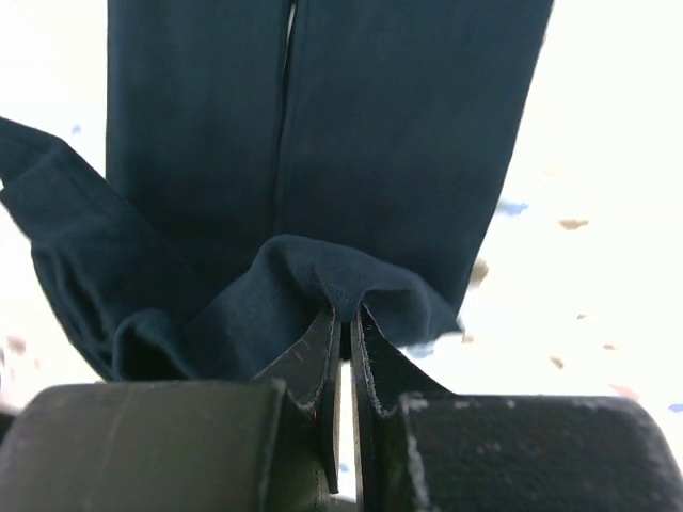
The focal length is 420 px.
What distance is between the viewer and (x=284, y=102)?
0.238 m

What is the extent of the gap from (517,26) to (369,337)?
187 mm

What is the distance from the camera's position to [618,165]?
214 mm

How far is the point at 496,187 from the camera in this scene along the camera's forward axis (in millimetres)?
228

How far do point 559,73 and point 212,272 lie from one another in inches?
9.02

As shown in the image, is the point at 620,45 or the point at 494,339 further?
the point at 494,339

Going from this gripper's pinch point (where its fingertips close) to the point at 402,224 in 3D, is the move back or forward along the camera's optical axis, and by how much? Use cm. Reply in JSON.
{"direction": "forward", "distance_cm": 9.3}

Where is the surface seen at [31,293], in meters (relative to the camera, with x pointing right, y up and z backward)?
(-0.246, -0.024, -0.320)

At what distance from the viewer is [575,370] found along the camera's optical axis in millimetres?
245

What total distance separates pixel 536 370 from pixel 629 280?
0.238 feet

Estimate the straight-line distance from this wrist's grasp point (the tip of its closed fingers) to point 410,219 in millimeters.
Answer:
107

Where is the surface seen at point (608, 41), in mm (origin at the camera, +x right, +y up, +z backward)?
(126, 108, -202)

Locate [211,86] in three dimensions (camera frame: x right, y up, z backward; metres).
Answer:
(-0.081, 0.103, -0.244)

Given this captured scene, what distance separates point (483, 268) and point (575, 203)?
5.9cm

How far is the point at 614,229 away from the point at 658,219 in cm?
2.1

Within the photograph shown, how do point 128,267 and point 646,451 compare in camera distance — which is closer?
point 646,451

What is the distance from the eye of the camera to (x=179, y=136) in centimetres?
25.7

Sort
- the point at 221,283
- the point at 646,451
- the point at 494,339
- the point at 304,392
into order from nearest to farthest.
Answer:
the point at 646,451
the point at 304,392
the point at 494,339
the point at 221,283

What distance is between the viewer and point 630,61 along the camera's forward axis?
0.202 meters

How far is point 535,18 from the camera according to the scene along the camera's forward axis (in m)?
0.205

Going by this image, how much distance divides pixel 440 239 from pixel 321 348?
0.156 m

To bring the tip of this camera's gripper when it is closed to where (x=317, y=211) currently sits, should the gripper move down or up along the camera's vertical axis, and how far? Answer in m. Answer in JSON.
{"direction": "up", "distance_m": 0.048}

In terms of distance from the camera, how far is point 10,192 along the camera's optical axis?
0.182m

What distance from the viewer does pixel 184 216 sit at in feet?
0.886

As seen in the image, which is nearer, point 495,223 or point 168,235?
point 495,223

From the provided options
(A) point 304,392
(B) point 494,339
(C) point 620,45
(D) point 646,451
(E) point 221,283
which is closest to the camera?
(D) point 646,451

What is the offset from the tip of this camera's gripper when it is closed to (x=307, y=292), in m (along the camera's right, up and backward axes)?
(-0.015, 0.006, -0.010)
